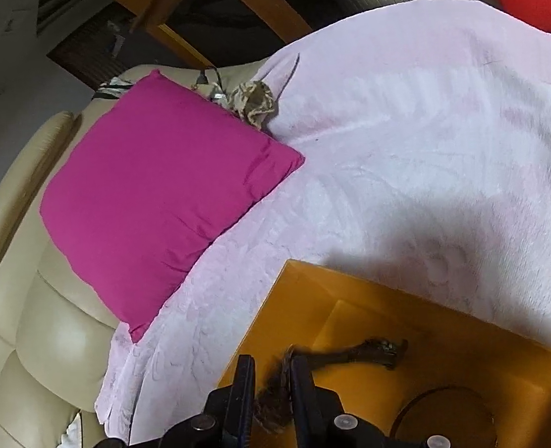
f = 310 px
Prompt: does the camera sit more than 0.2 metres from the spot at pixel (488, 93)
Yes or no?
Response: yes

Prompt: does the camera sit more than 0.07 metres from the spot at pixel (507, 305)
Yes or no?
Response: yes

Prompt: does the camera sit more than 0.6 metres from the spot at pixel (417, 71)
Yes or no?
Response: no

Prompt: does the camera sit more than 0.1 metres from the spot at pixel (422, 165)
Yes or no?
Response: yes

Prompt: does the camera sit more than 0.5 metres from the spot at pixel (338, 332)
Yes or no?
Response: no

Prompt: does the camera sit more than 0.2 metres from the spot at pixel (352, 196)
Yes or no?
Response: yes

